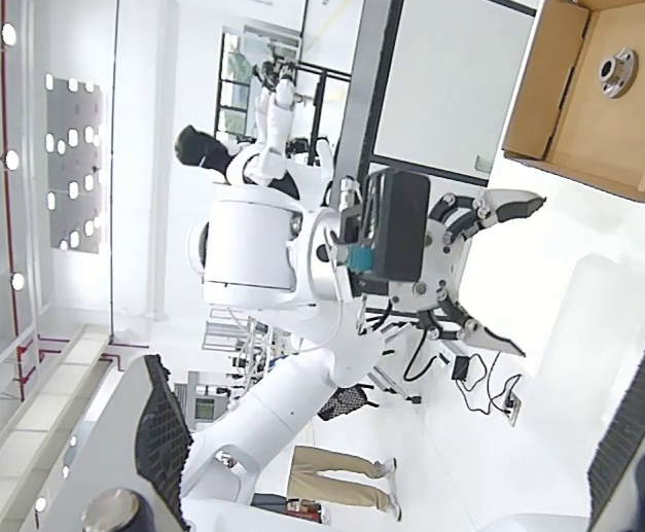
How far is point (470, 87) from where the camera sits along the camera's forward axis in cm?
104.7

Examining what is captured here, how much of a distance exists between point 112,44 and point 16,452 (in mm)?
4172

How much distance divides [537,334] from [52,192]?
6198mm

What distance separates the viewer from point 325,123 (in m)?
2.715

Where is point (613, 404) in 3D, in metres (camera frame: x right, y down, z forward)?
(0.317, 0.153, 0.487)

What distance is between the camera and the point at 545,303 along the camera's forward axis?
25.78 inches

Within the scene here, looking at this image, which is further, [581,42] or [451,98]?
[451,98]

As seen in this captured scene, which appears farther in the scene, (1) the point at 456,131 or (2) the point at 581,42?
(1) the point at 456,131

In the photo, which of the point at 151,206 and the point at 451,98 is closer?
the point at 451,98

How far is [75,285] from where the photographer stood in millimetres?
6216

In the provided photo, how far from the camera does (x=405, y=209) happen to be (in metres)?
0.291

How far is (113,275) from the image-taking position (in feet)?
20.198

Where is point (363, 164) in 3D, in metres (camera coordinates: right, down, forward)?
(0.075, -0.199, 1.030)

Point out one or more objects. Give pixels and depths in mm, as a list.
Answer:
- flanged metal fitting [614,71]: 558 mm

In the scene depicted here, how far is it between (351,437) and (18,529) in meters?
3.281

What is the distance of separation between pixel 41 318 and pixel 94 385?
998 millimetres

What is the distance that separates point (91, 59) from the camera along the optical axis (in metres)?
5.678

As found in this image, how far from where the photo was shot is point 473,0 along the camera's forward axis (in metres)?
1.009
